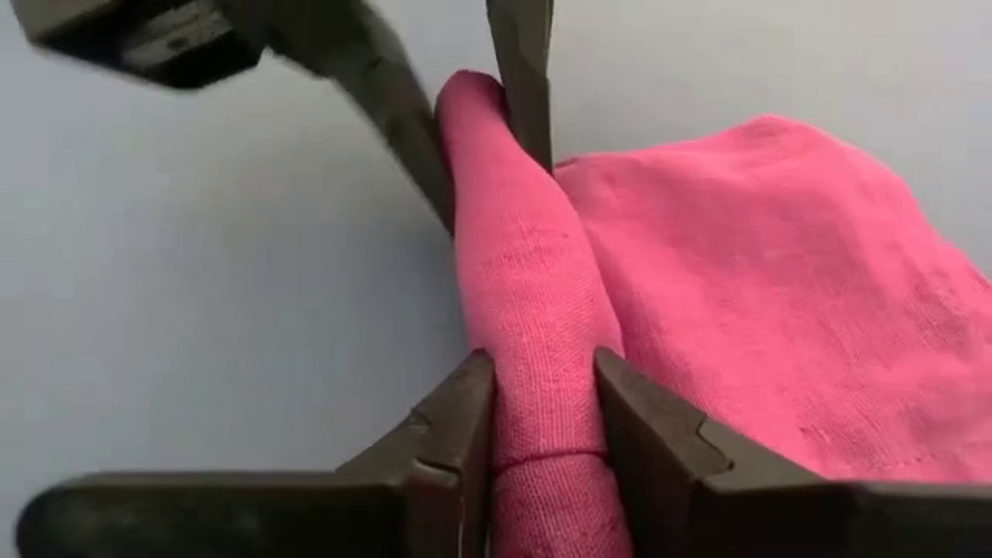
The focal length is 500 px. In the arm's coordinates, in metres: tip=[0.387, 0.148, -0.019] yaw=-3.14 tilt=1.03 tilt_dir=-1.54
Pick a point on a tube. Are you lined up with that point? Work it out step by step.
Tube: pixel (520, 264)
Where the gripper would land, going straight down: (546, 366)
Gap right in the image: about -0.005 m
Gap up in the image: about 0.011 m
Image right, in the arm's axes = (cos(yaw), sin(yaw)) = (cos(-3.14), sin(-3.14)) = (-1.000, -0.002)
Image up, in the arm's axes = (-sin(yaw), cos(yaw)) = (0.002, -1.000)
Move = gap right * image right + gap up * image up = -0.005 * (-1.000, -0.002) + 0.011 * (0.002, -1.000) = (0.005, -0.011) m
New position = tip + move = (0.387, 0.148) + (0.005, -0.011) = (0.392, 0.137) m
Length of the move = sqrt(0.005^2 + (-0.011)^2) = 0.012 m
Lined up (within 0.02 m)? 0.012 < 0.02, so yes
